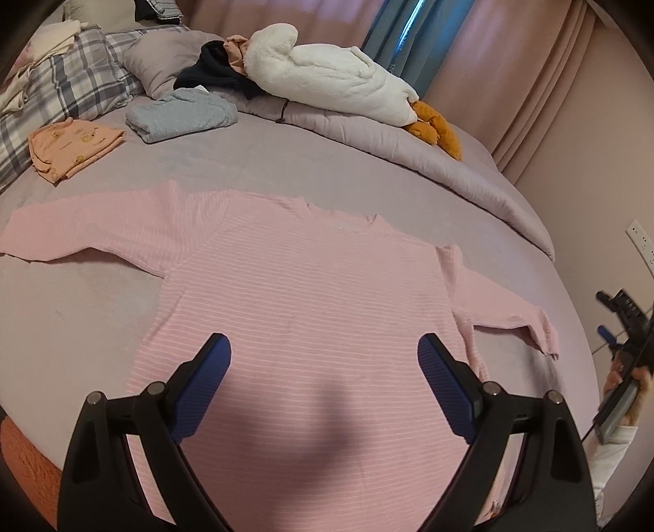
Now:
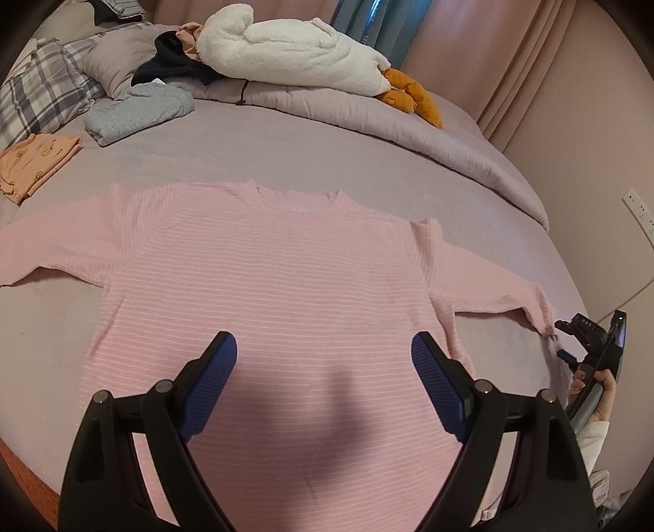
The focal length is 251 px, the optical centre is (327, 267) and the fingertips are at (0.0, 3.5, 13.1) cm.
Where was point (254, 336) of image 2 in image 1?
[313, 332]
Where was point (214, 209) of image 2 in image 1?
[270, 219]
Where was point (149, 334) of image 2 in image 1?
[211, 323]
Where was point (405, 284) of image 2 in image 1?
[433, 298]
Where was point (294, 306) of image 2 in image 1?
[346, 309]
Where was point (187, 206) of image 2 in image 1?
[244, 212]
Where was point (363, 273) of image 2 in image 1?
[400, 287]
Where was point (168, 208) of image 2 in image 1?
[226, 212]
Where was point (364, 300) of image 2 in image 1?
[401, 310]
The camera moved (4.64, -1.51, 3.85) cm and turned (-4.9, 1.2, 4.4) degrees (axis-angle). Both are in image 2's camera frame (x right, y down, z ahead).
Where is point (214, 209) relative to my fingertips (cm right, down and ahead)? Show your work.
Same point in image 1: (270, 219)
Lens distortion: too large to triangulate
Depth ≈ 26.6 cm
Right of the camera ≈ -13.1 cm
Down from the camera ≈ -6.7 cm
Offset = (right, down, depth) - fingertips = (-13.1, -6.7, 26.6) - (0.0, 3.5, 13.1) = (-13.1, -10.2, 13.5) cm
Between the fingers? no
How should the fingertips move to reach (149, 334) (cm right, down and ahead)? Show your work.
Same point in image 1: (211, 323)
Lens distortion: too large to triangulate
Depth ≈ 16.4 cm
Right of the camera ≈ -14.7 cm
Down from the camera ≈ 5.5 cm
Offset = (right, down, depth) - fingertips = (-14.7, 5.5, 16.4) - (0.0, 3.5, 13.1) = (-14.7, 2.0, 3.3) cm
Between the fingers? no
